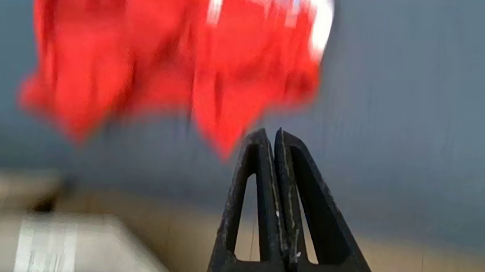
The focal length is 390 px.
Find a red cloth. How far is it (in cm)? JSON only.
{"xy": [136, 57], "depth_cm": 35.4}
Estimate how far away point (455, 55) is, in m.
0.381
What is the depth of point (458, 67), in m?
0.379
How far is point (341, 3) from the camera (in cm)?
38.2
